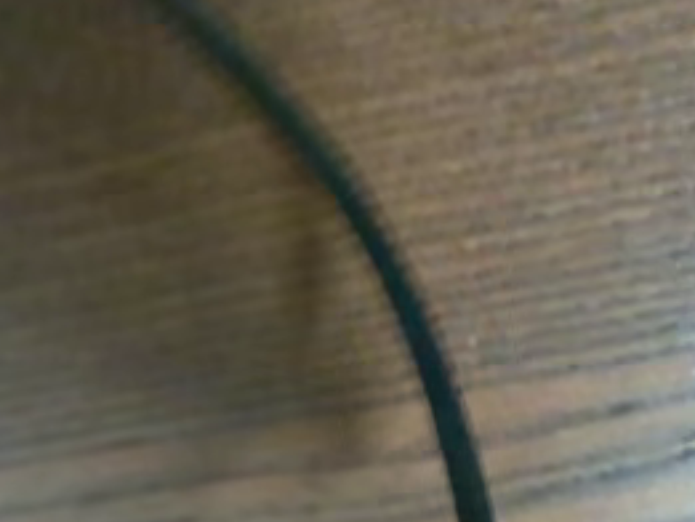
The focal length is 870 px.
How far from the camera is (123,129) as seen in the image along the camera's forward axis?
12.1cm

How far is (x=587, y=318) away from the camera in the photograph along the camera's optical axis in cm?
11.6

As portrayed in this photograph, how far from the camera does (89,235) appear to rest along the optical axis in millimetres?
124

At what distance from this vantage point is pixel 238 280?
4.79 inches

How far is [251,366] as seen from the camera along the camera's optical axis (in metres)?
0.123

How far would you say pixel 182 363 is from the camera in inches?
4.91

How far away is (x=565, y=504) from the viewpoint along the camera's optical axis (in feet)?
0.395

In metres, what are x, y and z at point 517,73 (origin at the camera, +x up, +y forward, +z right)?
(0.024, 0.112, 0.022)

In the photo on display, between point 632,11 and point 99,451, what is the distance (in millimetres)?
95

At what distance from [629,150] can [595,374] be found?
0.031 metres

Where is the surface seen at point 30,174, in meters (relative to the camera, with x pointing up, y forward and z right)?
(0.011, 0.123, -0.041)

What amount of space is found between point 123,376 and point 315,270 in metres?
0.031

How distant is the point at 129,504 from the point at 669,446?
79 millimetres

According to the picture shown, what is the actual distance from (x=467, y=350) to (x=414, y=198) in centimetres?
2.2

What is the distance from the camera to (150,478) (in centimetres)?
12.9

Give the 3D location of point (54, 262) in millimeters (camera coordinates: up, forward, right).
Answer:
(-1, 125, -39)

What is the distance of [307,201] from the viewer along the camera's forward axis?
4.67 inches

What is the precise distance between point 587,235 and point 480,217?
0.048ft
